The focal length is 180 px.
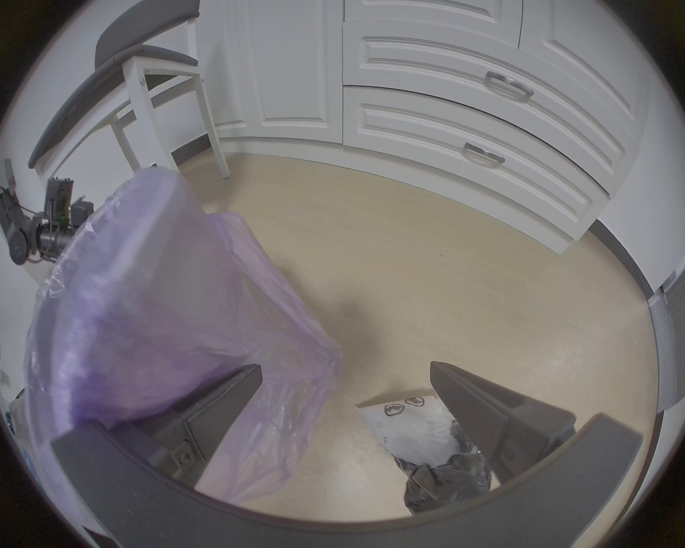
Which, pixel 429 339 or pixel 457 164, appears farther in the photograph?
pixel 457 164

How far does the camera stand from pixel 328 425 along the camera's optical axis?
0.651 feet

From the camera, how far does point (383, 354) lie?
25.4cm

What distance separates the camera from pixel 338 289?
0.318m

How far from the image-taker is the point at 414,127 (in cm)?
38.2

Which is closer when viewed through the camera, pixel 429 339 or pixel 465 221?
pixel 429 339

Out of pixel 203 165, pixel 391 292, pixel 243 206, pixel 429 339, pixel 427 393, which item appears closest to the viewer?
pixel 427 393

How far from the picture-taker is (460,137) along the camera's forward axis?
0.343 meters

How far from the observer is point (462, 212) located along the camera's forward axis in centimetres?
45.6

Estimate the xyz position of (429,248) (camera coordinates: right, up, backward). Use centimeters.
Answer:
(18.5, 5.4, -37.2)

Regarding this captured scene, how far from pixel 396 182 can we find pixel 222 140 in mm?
873

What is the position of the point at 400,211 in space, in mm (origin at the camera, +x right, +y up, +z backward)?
(146, 158, -443)

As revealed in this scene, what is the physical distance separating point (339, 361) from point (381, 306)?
4.32 inches

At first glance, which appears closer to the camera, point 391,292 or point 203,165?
point 391,292

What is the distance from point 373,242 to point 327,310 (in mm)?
177

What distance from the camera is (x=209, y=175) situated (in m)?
0.610

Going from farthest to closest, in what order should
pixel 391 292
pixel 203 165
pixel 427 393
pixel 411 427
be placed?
pixel 203 165, pixel 391 292, pixel 427 393, pixel 411 427

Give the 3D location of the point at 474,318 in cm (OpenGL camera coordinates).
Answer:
(23.3, -7.8, -28.0)

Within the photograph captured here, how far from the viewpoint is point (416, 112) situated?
1.148ft

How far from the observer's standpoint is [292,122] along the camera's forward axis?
20.29 inches

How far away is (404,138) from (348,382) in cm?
56.8

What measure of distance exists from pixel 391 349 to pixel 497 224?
489 millimetres

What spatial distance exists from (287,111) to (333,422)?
0.809 metres
